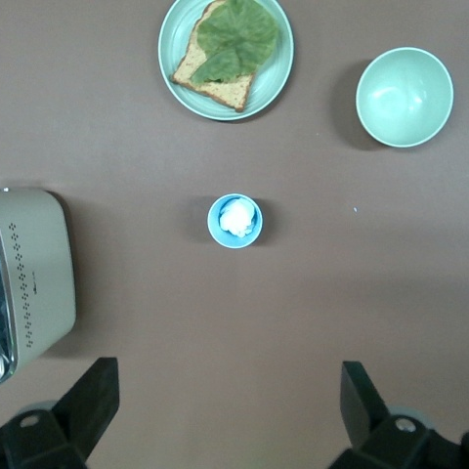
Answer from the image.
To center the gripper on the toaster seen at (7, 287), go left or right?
Left
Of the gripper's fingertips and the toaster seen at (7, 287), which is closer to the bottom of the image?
The gripper's fingertips
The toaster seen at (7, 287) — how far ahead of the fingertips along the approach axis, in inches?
11.6 inches
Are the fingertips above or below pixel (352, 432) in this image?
Above
